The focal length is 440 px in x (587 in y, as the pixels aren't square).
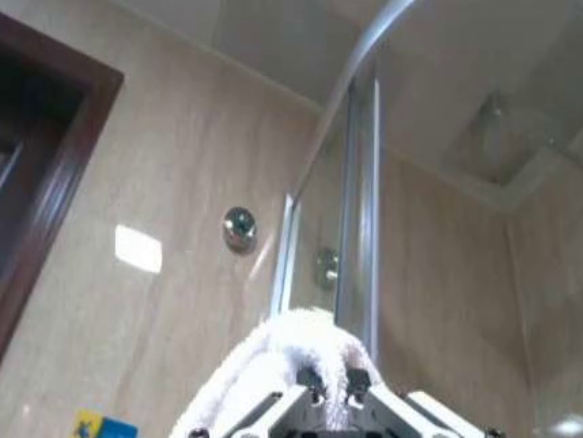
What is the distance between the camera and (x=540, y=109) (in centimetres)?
135.9

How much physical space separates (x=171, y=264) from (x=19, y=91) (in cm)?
57.9

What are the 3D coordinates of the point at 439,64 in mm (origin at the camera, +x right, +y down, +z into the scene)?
(465, -362, 1363)

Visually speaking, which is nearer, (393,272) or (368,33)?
(368,33)

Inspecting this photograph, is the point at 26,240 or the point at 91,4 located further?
the point at 91,4

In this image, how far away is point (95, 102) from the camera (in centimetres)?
121.8

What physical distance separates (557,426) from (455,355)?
0.319 m

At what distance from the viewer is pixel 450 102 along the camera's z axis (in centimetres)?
143.6

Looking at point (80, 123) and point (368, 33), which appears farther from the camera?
point (80, 123)

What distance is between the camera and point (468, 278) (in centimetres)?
149.8

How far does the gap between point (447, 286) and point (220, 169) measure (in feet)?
2.606

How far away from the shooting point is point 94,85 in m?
1.237

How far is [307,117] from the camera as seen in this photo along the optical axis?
1.528 m

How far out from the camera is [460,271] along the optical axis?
4.905ft

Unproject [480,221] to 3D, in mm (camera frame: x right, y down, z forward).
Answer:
(725, 5, 1652)

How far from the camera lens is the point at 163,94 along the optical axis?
1.333 meters

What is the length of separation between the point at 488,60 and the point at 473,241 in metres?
0.503

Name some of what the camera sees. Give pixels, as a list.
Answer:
- towel (298, 346)
